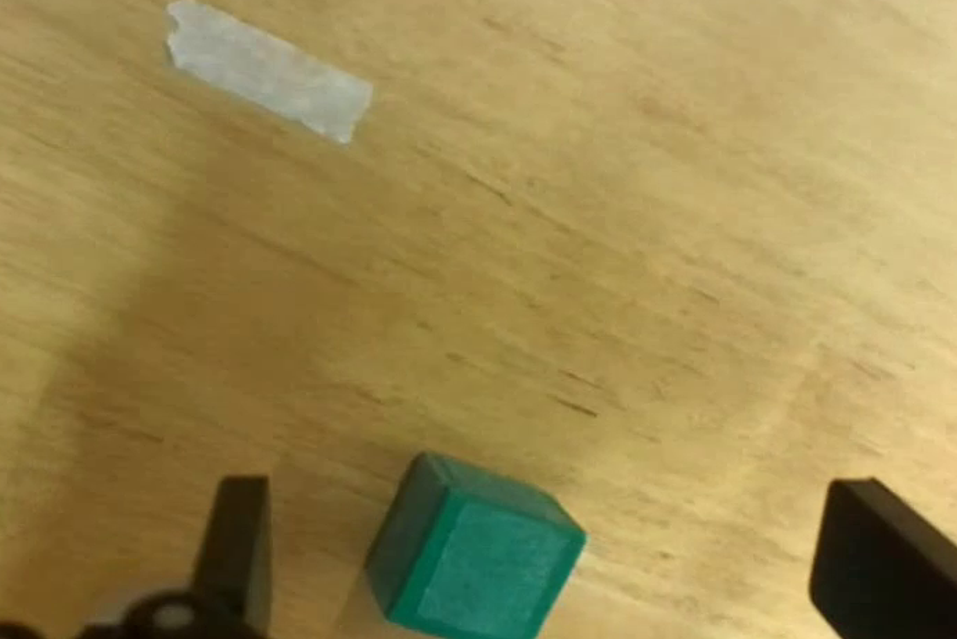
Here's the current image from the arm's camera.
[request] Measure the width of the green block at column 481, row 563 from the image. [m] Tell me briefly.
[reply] About 0.042m.
